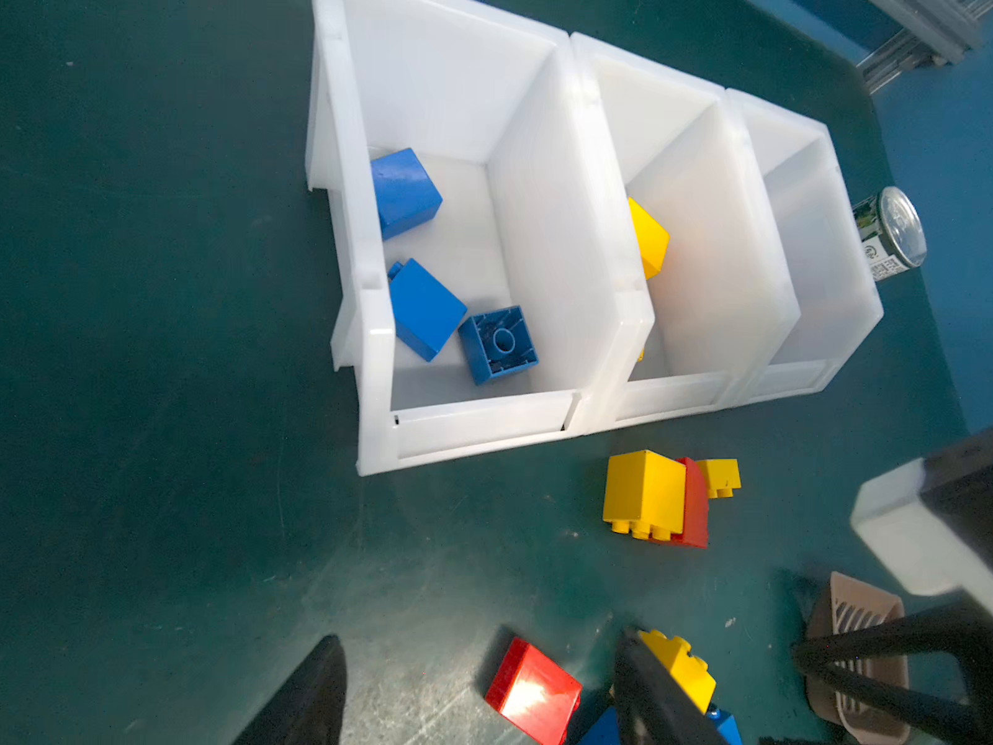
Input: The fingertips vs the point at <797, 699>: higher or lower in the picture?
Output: higher
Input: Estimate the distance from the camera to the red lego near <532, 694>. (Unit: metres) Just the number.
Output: 0.200
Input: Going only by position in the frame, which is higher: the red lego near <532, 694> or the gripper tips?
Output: the gripper tips
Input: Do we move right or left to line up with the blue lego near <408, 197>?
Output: left
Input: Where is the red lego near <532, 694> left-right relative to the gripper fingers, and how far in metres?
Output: right: 0.027
